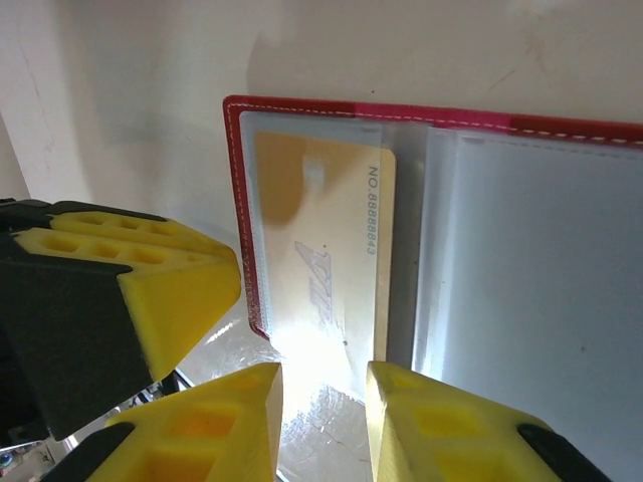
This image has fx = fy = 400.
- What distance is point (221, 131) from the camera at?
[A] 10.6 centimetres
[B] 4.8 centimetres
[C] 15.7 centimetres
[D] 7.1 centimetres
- C
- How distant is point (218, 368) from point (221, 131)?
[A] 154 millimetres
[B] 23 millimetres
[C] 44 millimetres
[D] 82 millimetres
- A
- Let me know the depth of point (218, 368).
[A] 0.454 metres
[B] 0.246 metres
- B
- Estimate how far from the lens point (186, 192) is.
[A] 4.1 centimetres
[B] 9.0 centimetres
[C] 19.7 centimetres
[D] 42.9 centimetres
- C
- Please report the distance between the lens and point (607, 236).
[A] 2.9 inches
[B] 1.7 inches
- A
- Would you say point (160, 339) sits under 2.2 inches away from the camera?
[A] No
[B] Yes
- A
